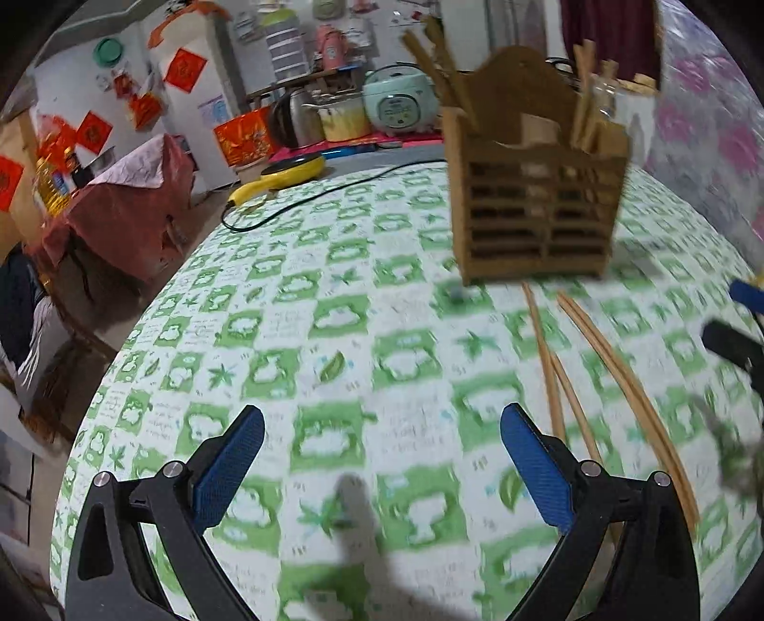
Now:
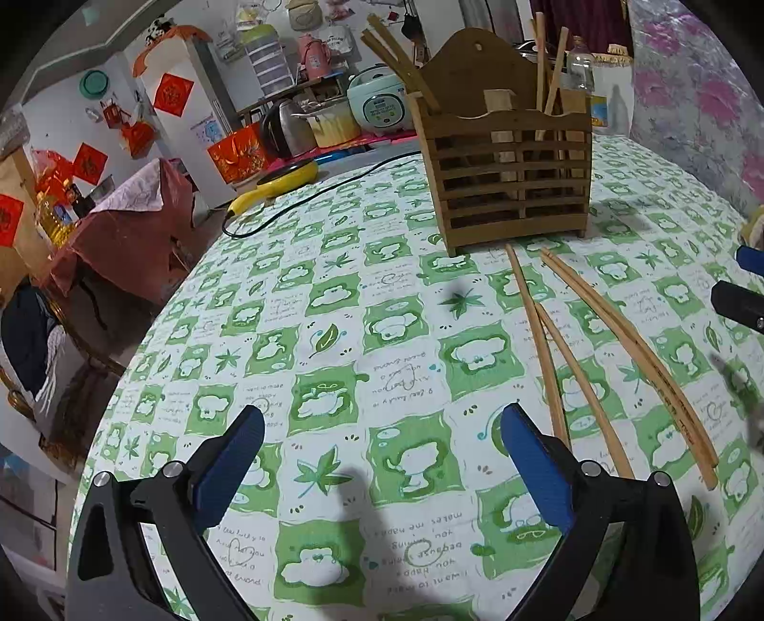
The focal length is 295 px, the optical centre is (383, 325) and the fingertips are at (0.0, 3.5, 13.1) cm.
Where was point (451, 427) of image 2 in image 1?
[460, 480]
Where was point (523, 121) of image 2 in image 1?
[563, 157]
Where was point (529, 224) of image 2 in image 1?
[549, 262]
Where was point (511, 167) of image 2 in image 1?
[540, 203]
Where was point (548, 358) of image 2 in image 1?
[558, 412]
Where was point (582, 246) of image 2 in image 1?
[597, 290]
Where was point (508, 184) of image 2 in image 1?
[534, 220]
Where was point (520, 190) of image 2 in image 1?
[546, 228]
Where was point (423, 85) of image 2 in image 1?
[466, 103]
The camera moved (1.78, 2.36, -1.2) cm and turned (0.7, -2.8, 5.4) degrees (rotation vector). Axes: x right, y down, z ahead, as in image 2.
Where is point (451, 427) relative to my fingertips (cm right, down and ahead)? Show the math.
In image 1: (460, 480)
Lens distortion: too large to triangulate
Estimated depth ≈ 13.8 cm
Right of the camera ≈ 3.4 cm
Down from the camera ≈ 5.1 cm
From the fingertips = (right, down, depth) - fingertips = (3.4, 5.1, 13.8) - (0.0, 3.5, 13.1) = (3.4, 1.6, 0.7) cm
Between the fingers? maybe
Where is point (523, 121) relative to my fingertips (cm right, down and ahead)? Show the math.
In image 1: (563, 157)
Lens distortion: too large to triangulate
Estimated depth ≈ 15.7 cm
Right of the camera ≈ 10.1 cm
Down from the camera ≈ -14.8 cm
From the fingertips = (right, down, depth) - fingertips = (10.1, -14.8, 15.7) - (0.0, 3.5, 13.1) = (10.1, -18.3, 2.6) cm
Between the fingers? no
